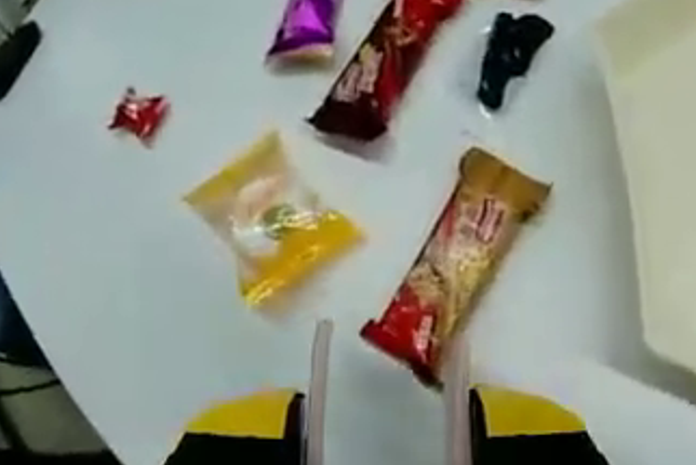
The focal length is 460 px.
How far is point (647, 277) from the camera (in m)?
0.139
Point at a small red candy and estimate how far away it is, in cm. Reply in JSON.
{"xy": [141, 117], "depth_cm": 24.2}
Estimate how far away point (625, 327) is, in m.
0.138
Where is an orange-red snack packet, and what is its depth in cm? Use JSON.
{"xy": [496, 195], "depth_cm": 16.1}
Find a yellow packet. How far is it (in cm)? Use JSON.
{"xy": [271, 217], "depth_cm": 17.5}
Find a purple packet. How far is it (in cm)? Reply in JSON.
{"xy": [303, 37], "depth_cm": 21.9}
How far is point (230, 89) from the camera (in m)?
0.239
